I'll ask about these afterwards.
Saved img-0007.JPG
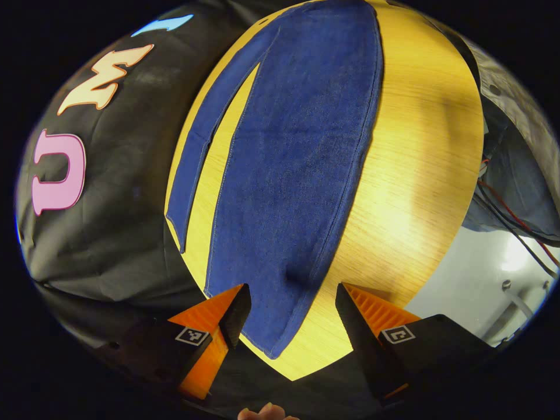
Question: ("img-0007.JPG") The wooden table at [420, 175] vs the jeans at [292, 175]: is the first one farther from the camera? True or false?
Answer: False

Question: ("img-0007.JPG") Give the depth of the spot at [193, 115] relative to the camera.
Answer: It's roughly 0.525 meters from the lens.

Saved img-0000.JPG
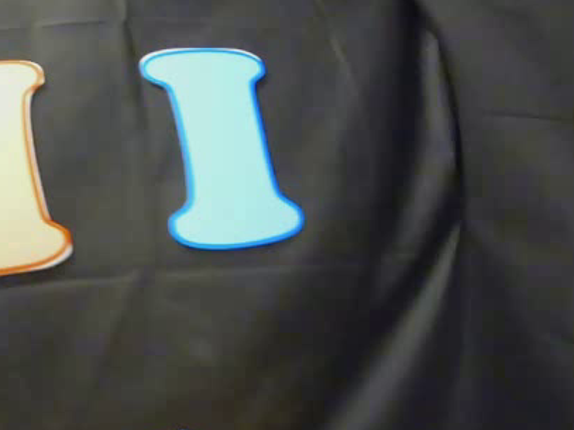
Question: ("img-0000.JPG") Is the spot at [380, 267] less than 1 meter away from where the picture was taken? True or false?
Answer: True

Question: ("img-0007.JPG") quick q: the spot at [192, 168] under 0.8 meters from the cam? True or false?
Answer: True

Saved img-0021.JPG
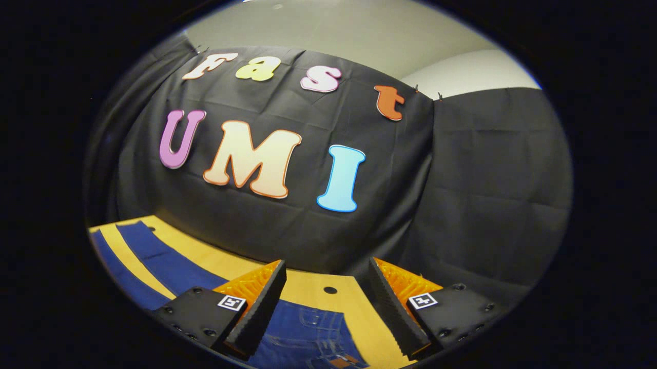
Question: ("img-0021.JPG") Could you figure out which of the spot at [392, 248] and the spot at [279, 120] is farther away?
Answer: My answer is the spot at [392, 248].

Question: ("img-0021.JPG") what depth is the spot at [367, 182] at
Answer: 0.828 meters.

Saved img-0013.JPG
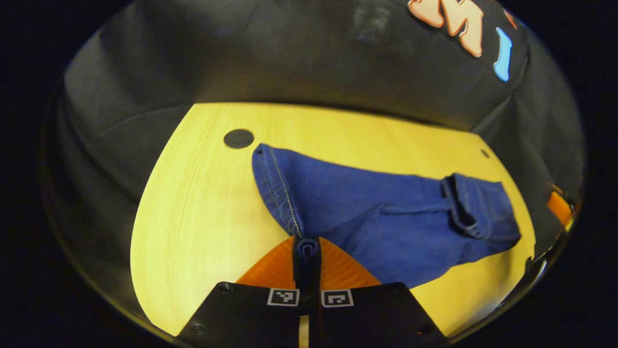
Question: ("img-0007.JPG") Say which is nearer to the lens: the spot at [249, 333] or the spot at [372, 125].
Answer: The spot at [372, 125], it seems.

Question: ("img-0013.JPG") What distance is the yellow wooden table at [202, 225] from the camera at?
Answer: I'd estimate 0.187 meters.

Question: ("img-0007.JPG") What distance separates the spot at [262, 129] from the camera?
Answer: That's 0.207 meters.

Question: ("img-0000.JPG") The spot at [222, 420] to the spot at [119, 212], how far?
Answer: About 0.379 meters apart.

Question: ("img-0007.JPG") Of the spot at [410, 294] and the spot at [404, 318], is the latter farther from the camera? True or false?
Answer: False

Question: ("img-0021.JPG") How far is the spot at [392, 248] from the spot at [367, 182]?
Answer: I'd say 0.475 meters.

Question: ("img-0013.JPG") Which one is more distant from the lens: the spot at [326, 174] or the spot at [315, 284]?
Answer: The spot at [326, 174], I'd say.

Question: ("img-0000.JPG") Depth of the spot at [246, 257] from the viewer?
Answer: I'd say 0.632 meters.

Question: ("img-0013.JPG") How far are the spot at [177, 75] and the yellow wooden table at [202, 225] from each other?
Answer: Just about 0.312 meters.

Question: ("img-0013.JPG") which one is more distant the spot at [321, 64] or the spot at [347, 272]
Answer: The spot at [321, 64] lies farther out.

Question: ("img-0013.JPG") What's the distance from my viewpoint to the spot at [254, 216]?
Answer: Estimated at 0.210 meters.

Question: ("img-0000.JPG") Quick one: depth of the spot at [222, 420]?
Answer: It's roughly 0.610 meters from the lens.

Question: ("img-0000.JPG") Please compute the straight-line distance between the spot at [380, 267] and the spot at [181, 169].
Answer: About 0.383 meters, straight-line.

